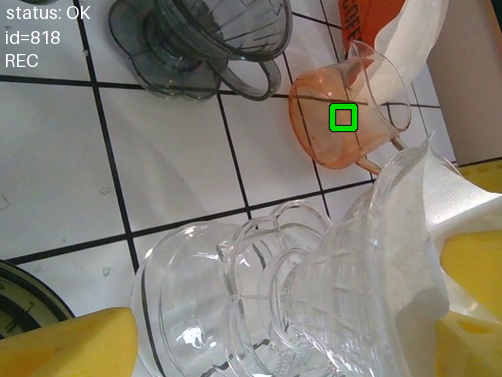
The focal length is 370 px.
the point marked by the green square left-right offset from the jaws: 7.5 cm right
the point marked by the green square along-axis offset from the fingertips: 32.4 cm
